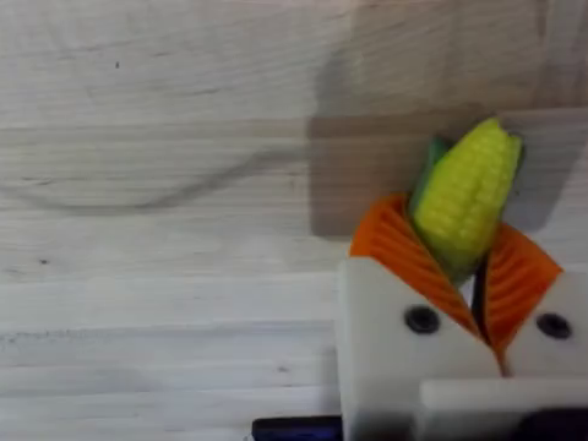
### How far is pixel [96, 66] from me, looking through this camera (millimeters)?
approx. 161 millimeters

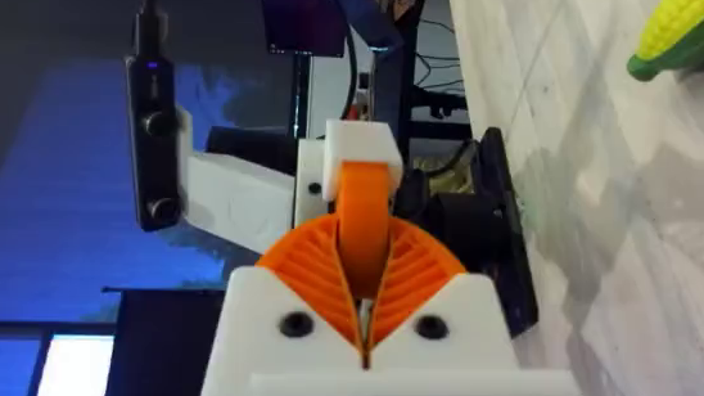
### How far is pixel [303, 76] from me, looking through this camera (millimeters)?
approx. 2603 millimeters

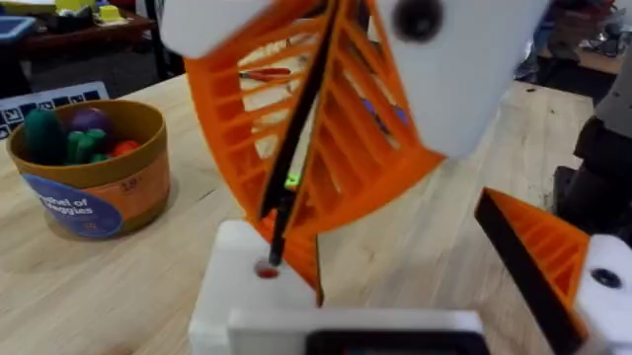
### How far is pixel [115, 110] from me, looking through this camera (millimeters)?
approx. 420 millimeters

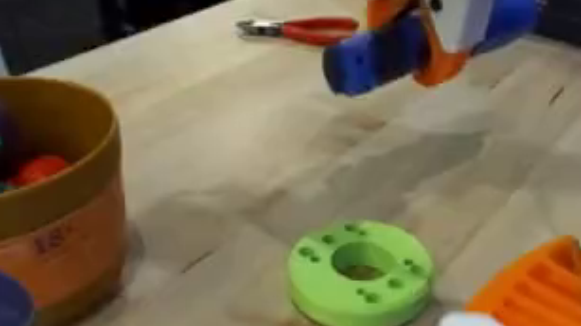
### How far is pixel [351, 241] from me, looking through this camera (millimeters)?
approx. 432 millimeters

